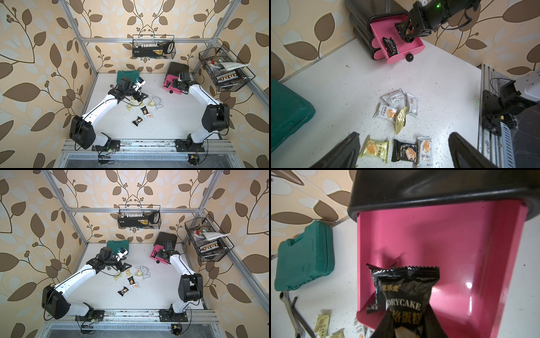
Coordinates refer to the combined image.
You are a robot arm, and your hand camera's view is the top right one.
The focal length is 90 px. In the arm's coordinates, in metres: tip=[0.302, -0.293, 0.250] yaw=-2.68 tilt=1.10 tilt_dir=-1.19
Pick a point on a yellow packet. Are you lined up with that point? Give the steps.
Yellow packet: pixel (375, 148)
Where the gripper would land if it went straight down: (393, 148)
Offset right in the picture ≈ -0.051 m
Offset up in the picture ≈ 0.000 m
Picture right, in the arm's axes = (cos(yaw), sin(yaw)) = (cos(-2.68), sin(-2.68)) = (-0.895, -0.445)
Picture up, in the arm's axes = (-sin(yaw), cos(yaw)) = (0.445, -0.895)
Move = offset right × picture right + offset up × picture up = -0.051 × (-0.895, -0.445) + 0.000 × (0.445, -0.895) = (0.046, 0.023) m
New position = tip + move = (0.302, -0.293) + (0.046, 0.023) = (0.348, -0.270) m
Length of the move = √(0.046² + 0.023²) = 0.051 m
Lined up (within 0.02 m)? 0.051 ≥ 0.02, so no
